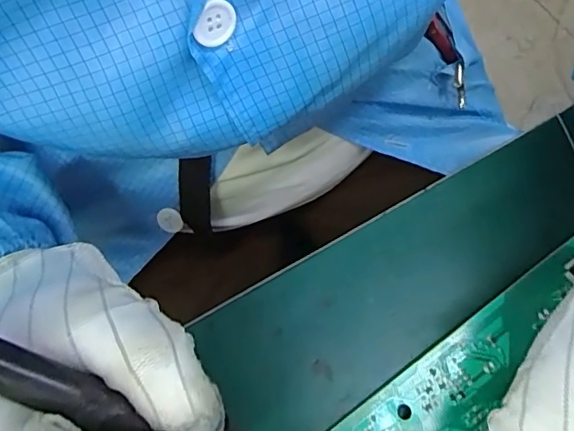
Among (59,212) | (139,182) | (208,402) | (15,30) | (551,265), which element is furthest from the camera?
(139,182)

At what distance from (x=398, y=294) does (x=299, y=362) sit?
0.182ft

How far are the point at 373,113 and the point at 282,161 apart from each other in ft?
0.265

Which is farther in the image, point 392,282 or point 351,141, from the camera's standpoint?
point 351,141

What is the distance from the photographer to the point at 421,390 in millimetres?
223

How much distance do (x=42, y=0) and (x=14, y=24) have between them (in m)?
0.015

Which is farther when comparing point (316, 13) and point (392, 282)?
point (392, 282)

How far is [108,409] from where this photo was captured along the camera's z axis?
16.7 cm

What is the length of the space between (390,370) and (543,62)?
3.891ft

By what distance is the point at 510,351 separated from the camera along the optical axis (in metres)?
0.223

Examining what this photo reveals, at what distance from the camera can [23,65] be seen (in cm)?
21.6

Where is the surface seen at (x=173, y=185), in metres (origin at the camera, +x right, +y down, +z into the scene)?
(-0.079, -0.023, 0.361)

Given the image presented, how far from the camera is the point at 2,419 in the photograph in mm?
157

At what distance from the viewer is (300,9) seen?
205 millimetres

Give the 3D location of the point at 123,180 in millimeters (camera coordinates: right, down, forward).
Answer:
(-114, -27, 357)

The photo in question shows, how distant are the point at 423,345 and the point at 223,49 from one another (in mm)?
158

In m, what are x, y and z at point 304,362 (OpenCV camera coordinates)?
(0.008, 0.063, 0.242)

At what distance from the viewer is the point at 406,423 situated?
8.67 inches

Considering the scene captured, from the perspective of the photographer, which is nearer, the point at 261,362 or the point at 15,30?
the point at 15,30

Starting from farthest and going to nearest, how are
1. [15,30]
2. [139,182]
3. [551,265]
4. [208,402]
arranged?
[139,182]
[551,265]
[15,30]
[208,402]

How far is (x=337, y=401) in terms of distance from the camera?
9.27 inches

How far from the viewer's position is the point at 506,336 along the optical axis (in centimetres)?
22.5

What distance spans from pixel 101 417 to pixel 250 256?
0.310m
